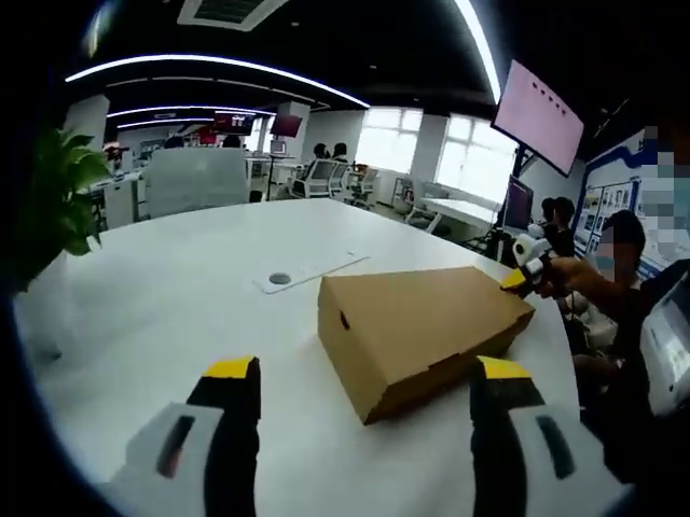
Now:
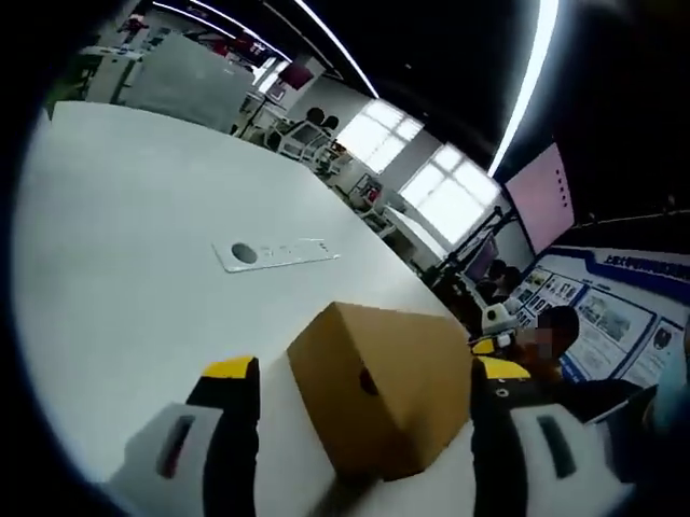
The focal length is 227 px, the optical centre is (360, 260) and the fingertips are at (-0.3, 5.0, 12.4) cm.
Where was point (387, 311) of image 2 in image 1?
[383, 275]
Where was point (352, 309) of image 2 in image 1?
[343, 278]
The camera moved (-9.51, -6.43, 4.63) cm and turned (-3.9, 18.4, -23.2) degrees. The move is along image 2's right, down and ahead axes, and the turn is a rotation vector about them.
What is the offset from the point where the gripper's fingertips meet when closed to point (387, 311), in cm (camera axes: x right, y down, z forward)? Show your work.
Same point in image 1: (383, 275)
Lens distortion: small
Without the rotation = (383, 275) rotated by (3.9, -18.4, 23.2) degrees = (306, 253)
Disparity in x = 306 - 387 = -81 px
Pixels from centre = 306 - 360 = -54 px
Depth = (focal length * move right - pixels from centre * move ahead) / disparity = (227 * (-9.51) - (-54) * 4.63) / (-81) = (-2158.77 - (-250.02)) / (-81) = -1908.75 / (-81) = 23.6 cm
Right of the camera = (x - centre x) * depth / focal length = (387 - 360) * 23.6 / 227 = 2.8 cm
Down from the camera = (y - centre y) * depth / focal length = (311 - 260) * 23.6 / 227 = 5.3 cm
Offset = (right, down, depth) - fingertips = (2.8, 5.3, 23.6) - (-0.3, 5.0, 12.4) = (3.1, 0.3, 11.2) cm
Is that point where the fingertips would close? no
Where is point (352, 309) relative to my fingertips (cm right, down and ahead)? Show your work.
Same point in image 1: (343, 278)
Lens distortion: small
Without the rotation = (343, 278) rotated by (3.9, -18.4, 23.2) degrees = (264, 239)
Disparity in x = 264 - 352 = -88 px
Pixels from centre = 264 - 360 = -96 px
Depth = (focal length * move right - pixels from centre * move ahead) / disparity = (227 * (-9.51) - (-96) * 4.63) / (-88) = (-2158.77 - (-444.48)) / (-88) = -1714.29 / (-88) = 19.5 cm
Right of the camera = (x - centre x) * depth / focal length = (352 - 360) * 19.5 / 227 = -0.7 cm
Down from the camera = (y - centre y) * depth / focal length = (309 - 260) * 19.5 / 227 = 4.2 cm
Offset = (right, down, depth) - fingertips = (-0.7, 4.2, 19.5) - (-0.3, 5.0, 12.4) = (-0.4, -0.8, 7.1) cm
Is that point where the fingertips would close? no
